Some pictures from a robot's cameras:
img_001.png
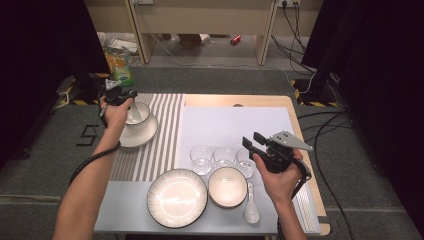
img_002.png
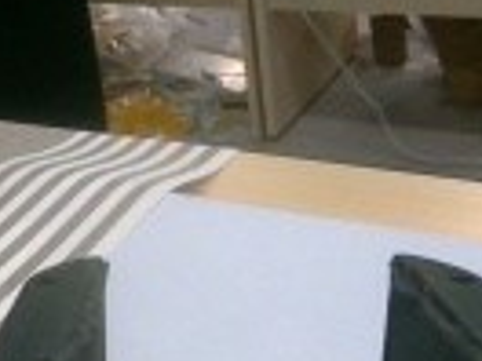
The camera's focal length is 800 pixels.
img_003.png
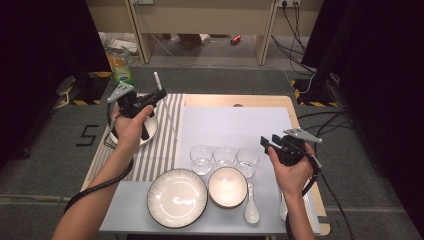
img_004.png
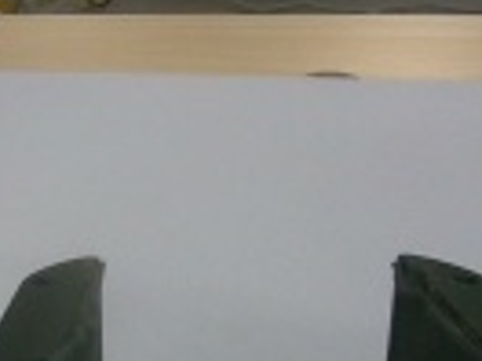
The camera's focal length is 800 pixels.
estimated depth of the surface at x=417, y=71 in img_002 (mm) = 2298
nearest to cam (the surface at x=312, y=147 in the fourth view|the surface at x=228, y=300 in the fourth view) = surface at x=228, y=300 in the fourth view
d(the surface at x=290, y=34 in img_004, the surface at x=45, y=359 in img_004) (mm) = 420
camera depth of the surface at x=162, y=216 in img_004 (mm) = 342
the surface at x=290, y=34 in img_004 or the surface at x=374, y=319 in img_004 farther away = surface at x=290, y=34 in img_004
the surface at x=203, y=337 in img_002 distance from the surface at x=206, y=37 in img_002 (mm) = 2238
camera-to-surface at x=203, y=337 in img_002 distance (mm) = 394
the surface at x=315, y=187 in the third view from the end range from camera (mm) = 549
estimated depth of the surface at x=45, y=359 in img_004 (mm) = 77
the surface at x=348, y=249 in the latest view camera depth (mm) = 315
